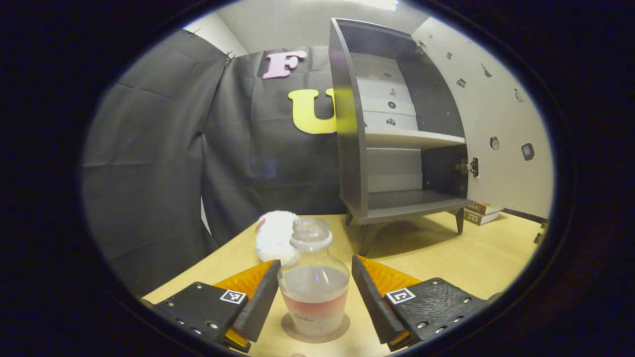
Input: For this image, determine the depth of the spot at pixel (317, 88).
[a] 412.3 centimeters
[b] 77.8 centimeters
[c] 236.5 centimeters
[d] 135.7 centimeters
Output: b
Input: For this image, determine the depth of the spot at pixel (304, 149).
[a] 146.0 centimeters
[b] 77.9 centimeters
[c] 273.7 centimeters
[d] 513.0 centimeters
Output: b
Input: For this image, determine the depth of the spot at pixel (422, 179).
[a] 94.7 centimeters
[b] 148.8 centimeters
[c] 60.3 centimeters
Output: c
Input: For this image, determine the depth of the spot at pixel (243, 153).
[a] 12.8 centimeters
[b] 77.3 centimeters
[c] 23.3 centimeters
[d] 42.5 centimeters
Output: b
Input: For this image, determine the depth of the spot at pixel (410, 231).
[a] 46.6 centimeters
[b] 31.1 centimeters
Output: a
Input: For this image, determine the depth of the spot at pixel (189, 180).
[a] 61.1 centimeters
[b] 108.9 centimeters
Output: a
